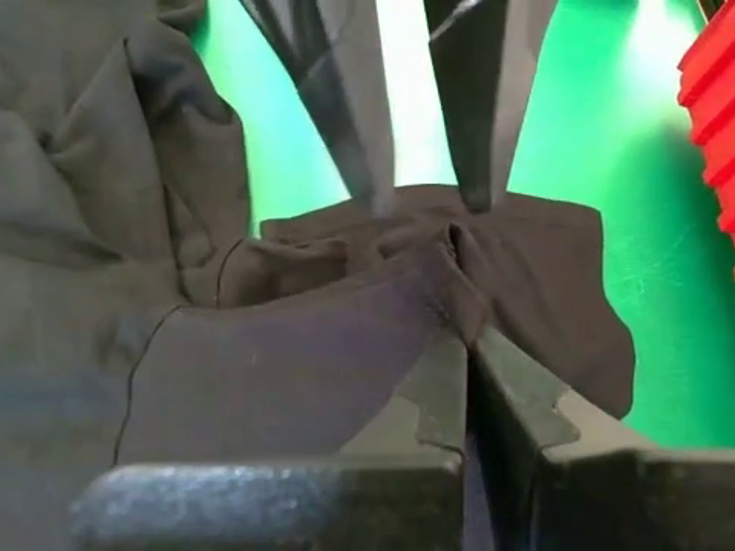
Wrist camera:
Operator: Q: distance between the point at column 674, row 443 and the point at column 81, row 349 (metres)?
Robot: About 0.275 metres, straight-line.
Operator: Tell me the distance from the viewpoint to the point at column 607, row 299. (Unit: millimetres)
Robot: Maybe 252 millimetres.
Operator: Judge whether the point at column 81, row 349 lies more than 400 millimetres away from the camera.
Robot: nope
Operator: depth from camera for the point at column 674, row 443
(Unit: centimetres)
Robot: Maybe 23.6 centimetres.
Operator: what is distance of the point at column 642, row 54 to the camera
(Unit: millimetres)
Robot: 367 millimetres or so.
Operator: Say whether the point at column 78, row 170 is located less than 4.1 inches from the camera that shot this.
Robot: nope
